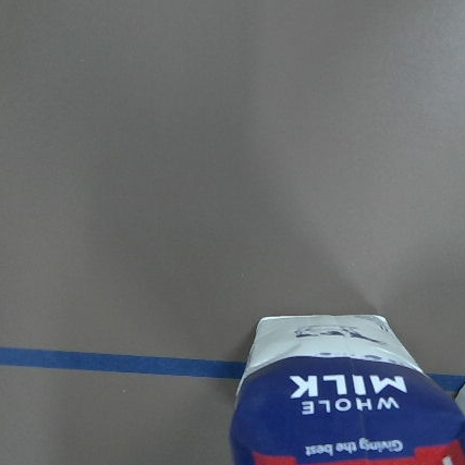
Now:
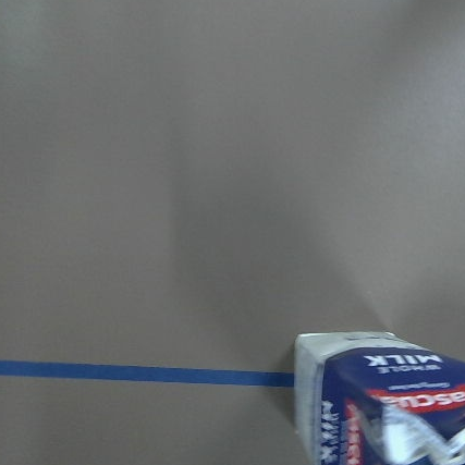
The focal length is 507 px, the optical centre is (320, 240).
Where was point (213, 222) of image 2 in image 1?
[153, 174]
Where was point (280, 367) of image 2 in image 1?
[237, 355]
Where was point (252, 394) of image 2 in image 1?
[202, 388]
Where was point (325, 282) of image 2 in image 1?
[295, 251]
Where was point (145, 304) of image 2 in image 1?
[69, 276]
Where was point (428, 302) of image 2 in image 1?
[430, 277]
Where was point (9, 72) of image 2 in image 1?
out of view
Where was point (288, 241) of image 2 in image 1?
[248, 198]
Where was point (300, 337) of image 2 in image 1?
[262, 320]
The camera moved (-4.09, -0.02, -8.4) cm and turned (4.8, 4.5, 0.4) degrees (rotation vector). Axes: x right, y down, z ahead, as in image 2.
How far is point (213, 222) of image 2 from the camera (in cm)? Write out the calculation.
In image 1: (153, 174)
Lens distortion: small
Corrected for the turn = (153, 174) rotated by (-4.8, -4.5, -0.4) degrees = (109, 217)
Shift in x = 109 - 213 = -104 px
Pixels from centre = 109 - 320 = -211 px
Depth = (focal length * move right - pixels from centre * move ahead) / shift = (507 * (-4.09) - (-211) * (-8.4)) / (-104) = (-2073.63 - 1772.4) / (-104) = -3846.03 / (-104) = 37.0 cm
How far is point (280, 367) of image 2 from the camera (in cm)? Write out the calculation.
In image 1: (237, 355)
Lens distortion: small
Corrected for the turn = (237, 355) rotated by (-4.8, -4.5, -0.4) degrees = (194, 404)
Shift in x = 194 - 280 = -86 px
Pixels from centre = 194 - 320 = -126 px
Depth = (focal length * move right - pixels from centre * move ahead) / shift = (507 * (-4.09) - (-126) * (-8.4)) / (-86) = (-2073.63 - 1058.4) / (-86) = -3132.03 / (-86) = 36.4 cm
